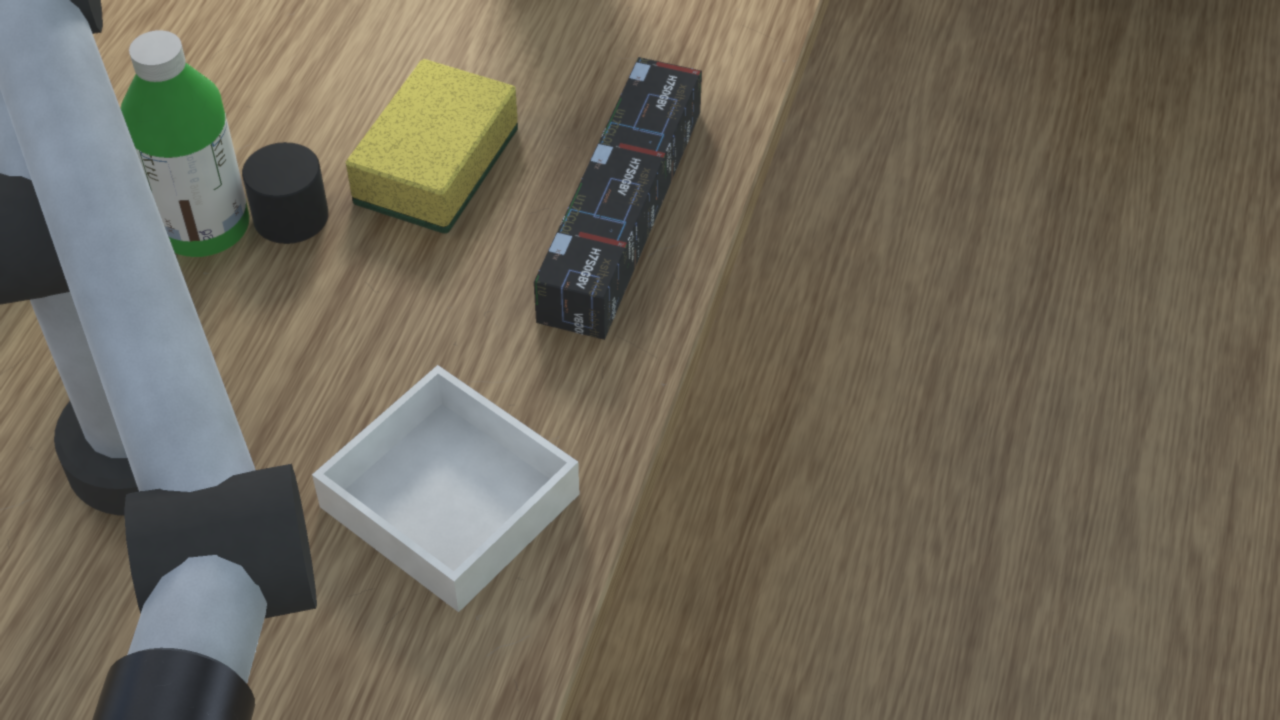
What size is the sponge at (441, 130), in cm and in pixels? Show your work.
True size ≈ 11.5 cm
Opposite edges: (385, 214), (478, 75)
Size in pixels = √((478 − 385)² + (214 − 75)²) = 167 px
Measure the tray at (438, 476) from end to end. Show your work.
True size ≈ 11.5 cm
Opposite edges: (370, 424), (527, 543)
Size in pixels = √((527 − 370)² + (543 − 424)²) = 197 px
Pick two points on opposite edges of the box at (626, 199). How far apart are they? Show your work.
True size ≈ 5.2 cm
Opposite edges: (581, 181), (657, 212)
Size in pixels = √((657 − 581)² + (212 − 181)²) = 82 px
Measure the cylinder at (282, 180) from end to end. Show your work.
True size ≈ 6.4 cm
Opposite edges: (275, 143), (295, 242)
Size in pixels = √((295 − 275)² + (242 − 143)²) = 101 px
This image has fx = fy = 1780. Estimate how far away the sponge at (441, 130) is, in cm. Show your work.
Distance = focal length × true size / size in pixels = 1780 × 11.5 / 167 = 122.6 cm
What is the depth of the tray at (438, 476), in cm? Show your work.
Distance = focal length × true size / size in pixels = 1780 × 11.5 / 197 = 103.9 cm
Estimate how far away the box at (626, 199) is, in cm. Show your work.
Distance = focal length × true size / size in pixels = 1780 × 5.2 / 82 = 112.9 cm
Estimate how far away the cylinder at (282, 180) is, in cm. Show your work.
Distance = focal length × true size / size in pixels = 1780 × 6.4 / 101 = 112.8 cm
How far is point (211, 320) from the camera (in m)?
1.104
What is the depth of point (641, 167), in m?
1.133
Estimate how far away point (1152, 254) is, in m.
2.089
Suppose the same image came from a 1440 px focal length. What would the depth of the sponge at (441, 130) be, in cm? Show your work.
Distance = focal length × true size / size in pixels = 1440 × 11.5 / 167 = 99.2 cm
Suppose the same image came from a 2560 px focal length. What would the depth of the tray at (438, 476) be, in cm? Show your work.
Distance = focal length × true size / size in pixels = 2560 × 11.5 / 197 = 149.4 cm
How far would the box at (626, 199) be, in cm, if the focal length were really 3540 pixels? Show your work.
Distance = focal length × true size / size in pixels = 3540 × 5.2 / 82 = 224.5 cm
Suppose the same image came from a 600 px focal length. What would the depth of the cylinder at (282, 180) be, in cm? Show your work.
Distance = focal length × true size / size in pixels = 600 × 6.4 / 101 = 38.0 cm
